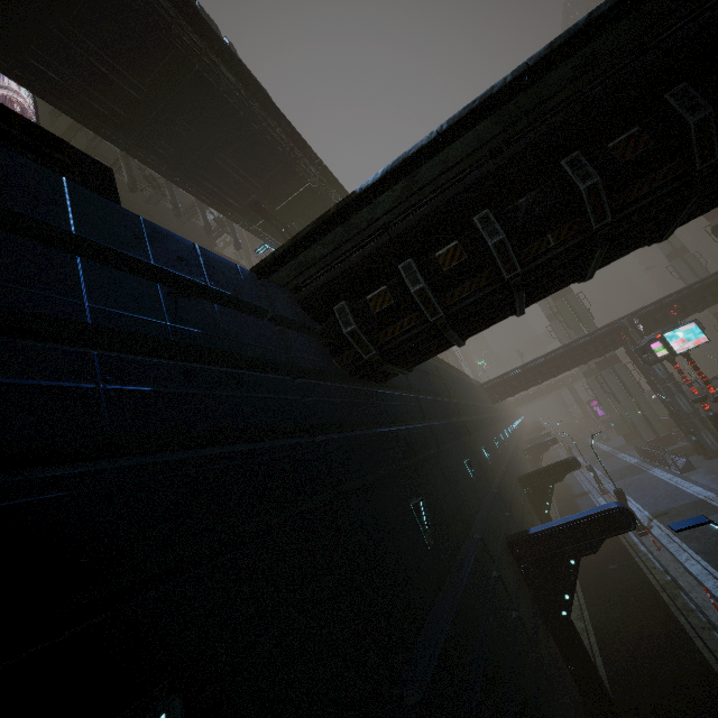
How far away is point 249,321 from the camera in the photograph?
16.1 ft

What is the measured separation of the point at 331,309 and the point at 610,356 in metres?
41.7

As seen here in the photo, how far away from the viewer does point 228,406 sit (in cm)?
376

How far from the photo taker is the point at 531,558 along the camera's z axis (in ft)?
36.3

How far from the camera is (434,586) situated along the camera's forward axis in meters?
6.27

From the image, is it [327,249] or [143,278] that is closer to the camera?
[143,278]

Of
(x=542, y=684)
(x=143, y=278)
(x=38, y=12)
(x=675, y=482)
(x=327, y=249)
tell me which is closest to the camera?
(x=143, y=278)

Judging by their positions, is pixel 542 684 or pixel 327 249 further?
pixel 542 684

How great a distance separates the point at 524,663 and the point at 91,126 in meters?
21.3

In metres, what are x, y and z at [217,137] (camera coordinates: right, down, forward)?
(-5.92, -9.25, 14.98)

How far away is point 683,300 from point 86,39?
1507 inches

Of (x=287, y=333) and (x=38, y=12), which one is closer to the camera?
(x=287, y=333)

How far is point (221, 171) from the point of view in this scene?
1641 cm

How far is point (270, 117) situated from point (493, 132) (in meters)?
14.0

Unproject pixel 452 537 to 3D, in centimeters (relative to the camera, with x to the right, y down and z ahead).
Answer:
(214, 408, 820)

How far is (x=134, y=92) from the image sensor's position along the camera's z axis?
41.1 ft

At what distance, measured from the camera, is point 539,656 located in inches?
341

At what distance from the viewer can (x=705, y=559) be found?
1520cm

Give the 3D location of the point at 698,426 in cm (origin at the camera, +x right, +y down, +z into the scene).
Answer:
(2558, 512, 2706)

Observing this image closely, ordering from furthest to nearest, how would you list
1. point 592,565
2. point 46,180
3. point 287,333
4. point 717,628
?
point 592,565 > point 717,628 > point 287,333 > point 46,180

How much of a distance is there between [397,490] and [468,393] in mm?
16577

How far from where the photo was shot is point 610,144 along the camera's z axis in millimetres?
4938

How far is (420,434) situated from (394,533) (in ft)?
11.5
